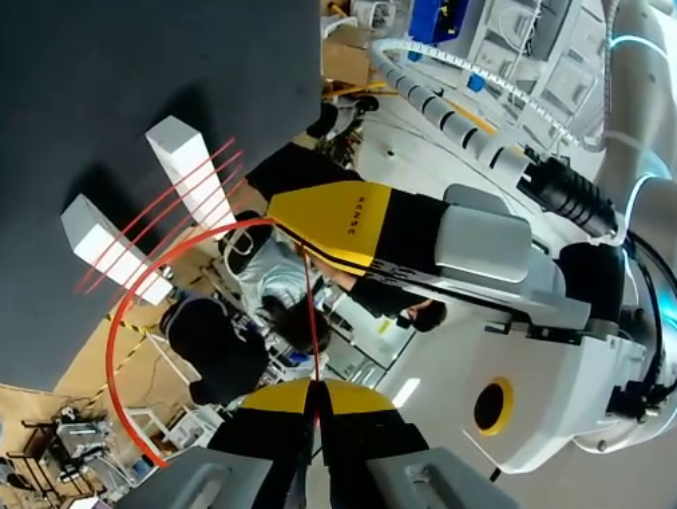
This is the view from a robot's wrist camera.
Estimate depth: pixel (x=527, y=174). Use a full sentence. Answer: From the viewpoint of this photo, pixel (x=527, y=174) is 64 mm away.
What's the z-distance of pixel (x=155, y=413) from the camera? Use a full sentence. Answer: Measured from the camera, pixel (x=155, y=413) is 2721 mm away.
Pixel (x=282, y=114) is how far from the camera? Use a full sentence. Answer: In camera coordinates, pixel (x=282, y=114) has a depth of 676 mm.
